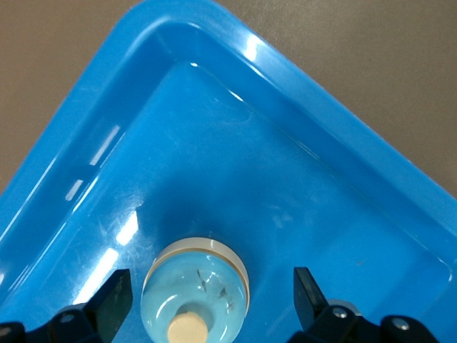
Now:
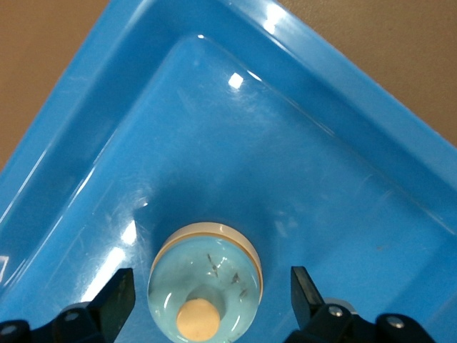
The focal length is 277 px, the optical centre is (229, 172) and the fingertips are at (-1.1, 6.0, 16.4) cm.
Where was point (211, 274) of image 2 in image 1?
[200, 289]
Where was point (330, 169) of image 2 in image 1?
[310, 185]
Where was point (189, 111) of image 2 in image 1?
[182, 133]
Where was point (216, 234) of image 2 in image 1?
[206, 250]
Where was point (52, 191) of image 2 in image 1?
[58, 197]
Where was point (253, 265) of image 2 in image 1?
[241, 279]
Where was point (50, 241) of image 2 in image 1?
[52, 246]
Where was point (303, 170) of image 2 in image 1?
[286, 186]
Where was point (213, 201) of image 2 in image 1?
[205, 216]
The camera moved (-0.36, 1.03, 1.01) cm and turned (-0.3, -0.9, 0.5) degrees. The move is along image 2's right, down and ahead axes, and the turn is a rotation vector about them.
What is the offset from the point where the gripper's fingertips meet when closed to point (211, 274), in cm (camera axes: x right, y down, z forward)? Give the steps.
Same point in image 1: (200, 289)
Lens distortion: small
With the camera's turn undone = (200, 289) rotated by (0.3, 0.9, -0.5) degrees = (205, 287)
Shift in y = 287 − 274 = 13 px
Pixels from centre = 287 − 172 = 115 px
Depth = (focal length × move down − pixels from centre × move ahead) / shift = (277 × 1.03 − 115 × 1.01) / 13 = (285.31 − 116.15) / 13 = 169.16 / 13 = 13.0 cm
Right of the camera = (x − centre x) × depth / focal length = (211 − 229) × 13.0 / 277 = -0.8 cm
Down from the camera = (y − centre y) × depth / focal length = (274 − 172) × 13.0 / 277 = 4.8 cm
Offset = (right, down, depth) − fingertips = (-0.8, 4.8, 13.0) − (-1.1, 6.0, 16.4) = (0.3, -1.2, -3.4) cm
Between the fingers? maybe
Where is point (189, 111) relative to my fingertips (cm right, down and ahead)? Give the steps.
Same point in image 1: (182, 133)
Lens distortion: small
With the camera's turn undone = (182, 133) rotated by (0.3, 0.9, -0.5) degrees = (186, 132)
Shift in y = 132 − 111 = 21 px
Pixels from centre = 132 − 172 = -40 px
Depth = (focal length × move down − pixels from centre × move ahead) / shift = (277 × 1.03 − (-40) × 1.01) / 21 = (285.31 − (-40.4)) / 21 = 325.71 / 21 = 15.5 cm
Right of the camera = (x − centre x) × depth / focal length = (189 − 229) × 15.5 / 277 = -2.2 cm
Down from the camera = (y − centre y) × depth / focal length = (111 − 172) × 15.5 / 277 = -3.4 cm
Offset = (right, down, depth) − fingertips = (-2.2, -3.4, 15.5) − (-1.1, 6.0, 16.4) = (-1.1, -9.4, -0.9) cm
Between the fingers? no
